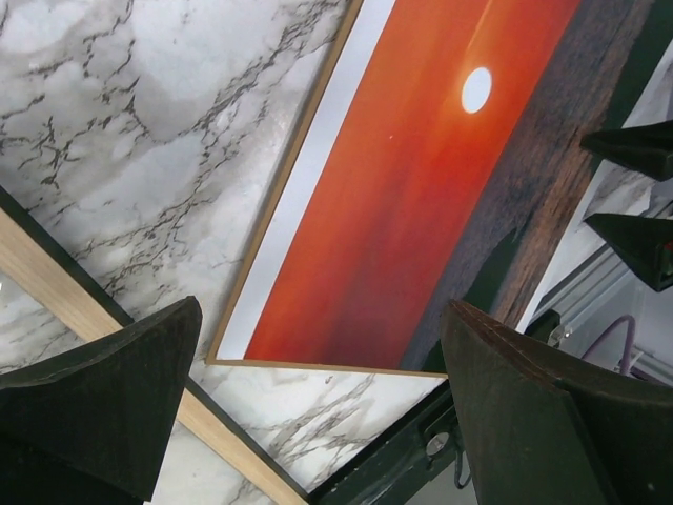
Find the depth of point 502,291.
353 mm

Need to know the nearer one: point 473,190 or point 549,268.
Point 473,190

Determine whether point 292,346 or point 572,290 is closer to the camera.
Point 292,346

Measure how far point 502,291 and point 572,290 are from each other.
155 mm

